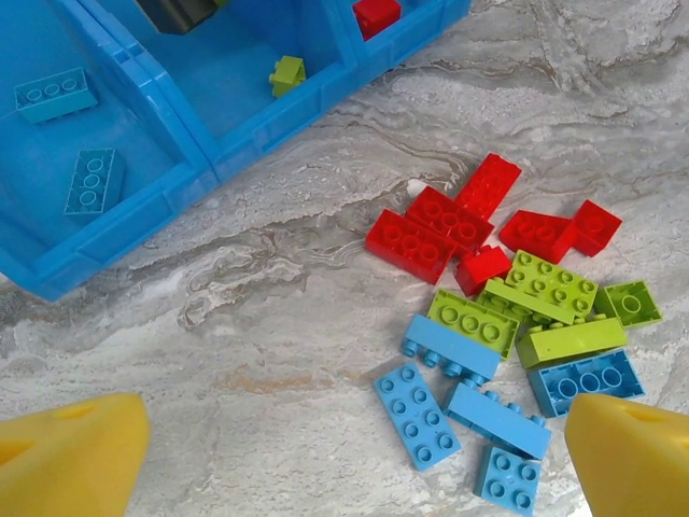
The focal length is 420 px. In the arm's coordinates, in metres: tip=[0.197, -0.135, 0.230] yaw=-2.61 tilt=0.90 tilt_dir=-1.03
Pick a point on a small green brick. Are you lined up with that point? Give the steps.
Small green brick: pixel (286, 75)
Where the gripper would land if lowered vertically: (360, 448)
Gap right in the image ≈ -0.065 m
Gap up in the image ≈ 0.306 m
Image right, in the arm's axes = (cos(yaw), sin(yaw)) = (cos(-2.61), sin(-2.61)) = (-0.862, -0.507)
Image up, in the arm's axes = (-sin(yaw), cos(yaw)) = (0.507, -0.862)
Move = gap right × image right + gap up × image up = -0.065 × (-0.862, -0.507) + 0.306 × (0.507, -0.862) = (0.211, -0.231) m
New position = tip + move = (0.197, -0.135) + (0.211, -0.231) = (0.408, -0.366) m
Distance to move = √(0.211² + (-0.231)²) = 0.313 m
Lined up (within 0.02 m)? 0.313 ≥ 0.02, so no
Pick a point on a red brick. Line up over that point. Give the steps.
Red brick: pixel (377, 16)
Where the gripper would land if lowered vertically: (360, 448)
Gap right in the image ≈ 0.019 m
Gap up in the image ≈ 0.386 m
Image right, in the arm's axes = (cos(yaw), sin(yaw)) = (cos(-2.61), sin(-2.61)) = (-0.862, -0.507)
Image up, in the arm's axes = (-sin(yaw), cos(yaw)) = (0.507, -0.862)
Move = gap right × image right + gap up × image up = 0.019 × (-0.862, -0.507) + 0.386 × (0.507, -0.862) = (0.179, -0.342) m
New position = tip + move = (0.197, -0.135) + (0.179, -0.342) = (0.376, -0.477) m
Distance to move = √(0.179² + (-0.342)²) = 0.386 m
Lined up before moving (within 0.02 m)? 0.386 ≥ 0.02, so no
